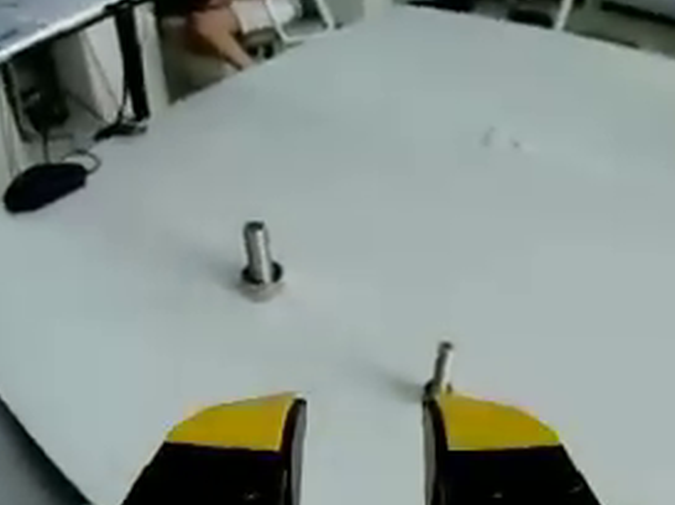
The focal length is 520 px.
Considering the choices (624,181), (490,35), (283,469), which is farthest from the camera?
(490,35)

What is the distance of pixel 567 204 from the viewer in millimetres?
526

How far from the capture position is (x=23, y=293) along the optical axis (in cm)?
43.4

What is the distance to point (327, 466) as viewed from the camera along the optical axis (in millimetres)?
316

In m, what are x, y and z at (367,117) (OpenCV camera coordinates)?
(0.041, -0.184, 0.699)

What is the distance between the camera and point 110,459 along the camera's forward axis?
312mm

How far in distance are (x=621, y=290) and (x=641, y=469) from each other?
0.589 feet

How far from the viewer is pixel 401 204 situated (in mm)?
537

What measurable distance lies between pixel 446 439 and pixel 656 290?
1.374 feet

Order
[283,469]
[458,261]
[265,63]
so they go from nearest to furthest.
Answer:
[283,469], [458,261], [265,63]

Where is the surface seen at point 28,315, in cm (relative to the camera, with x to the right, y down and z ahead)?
(-27.6, 6.7, 41.2)

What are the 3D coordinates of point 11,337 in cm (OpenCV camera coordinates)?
(-28.2, 8.6, 39.0)

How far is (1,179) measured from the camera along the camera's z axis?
1.889m

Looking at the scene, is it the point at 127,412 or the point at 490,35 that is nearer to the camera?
the point at 127,412

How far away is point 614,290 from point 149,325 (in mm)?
400

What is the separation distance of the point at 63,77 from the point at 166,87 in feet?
1.862

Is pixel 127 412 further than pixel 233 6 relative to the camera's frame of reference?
No

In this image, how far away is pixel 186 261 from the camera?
1.554 ft

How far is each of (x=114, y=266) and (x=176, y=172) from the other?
0.559ft

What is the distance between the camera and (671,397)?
32.9cm

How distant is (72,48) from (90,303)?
210.0 centimetres

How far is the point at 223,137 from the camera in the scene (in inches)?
26.08

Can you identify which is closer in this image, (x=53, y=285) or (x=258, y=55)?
(x=53, y=285)
